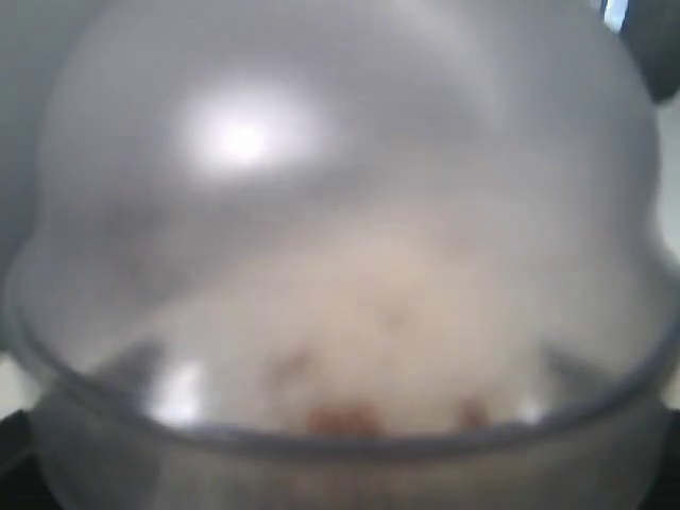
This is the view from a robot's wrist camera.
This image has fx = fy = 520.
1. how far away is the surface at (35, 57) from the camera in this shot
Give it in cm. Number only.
65.1
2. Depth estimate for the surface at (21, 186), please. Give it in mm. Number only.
699
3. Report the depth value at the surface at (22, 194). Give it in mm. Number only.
704
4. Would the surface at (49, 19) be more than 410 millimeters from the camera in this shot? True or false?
True
